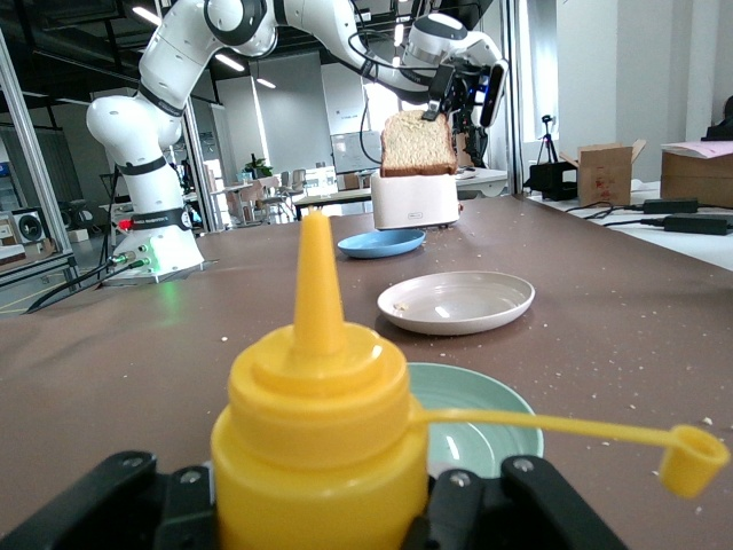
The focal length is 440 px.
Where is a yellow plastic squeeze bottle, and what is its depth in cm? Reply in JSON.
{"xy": [318, 453], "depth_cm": 8.4}
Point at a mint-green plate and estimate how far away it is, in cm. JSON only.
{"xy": [477, 447], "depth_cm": 30.5}
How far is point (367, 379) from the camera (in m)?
0.085
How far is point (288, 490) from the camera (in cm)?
8.5
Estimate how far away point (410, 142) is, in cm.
109.7
